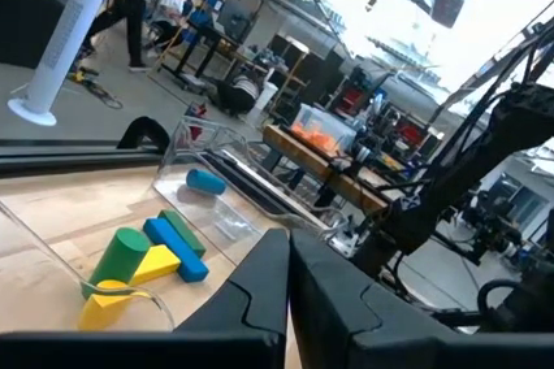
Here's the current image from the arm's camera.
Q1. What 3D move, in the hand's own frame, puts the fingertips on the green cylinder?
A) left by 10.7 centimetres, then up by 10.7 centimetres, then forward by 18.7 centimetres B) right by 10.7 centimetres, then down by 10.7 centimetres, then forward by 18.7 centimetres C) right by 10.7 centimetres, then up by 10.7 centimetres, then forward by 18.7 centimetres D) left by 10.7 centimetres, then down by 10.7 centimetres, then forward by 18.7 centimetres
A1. D

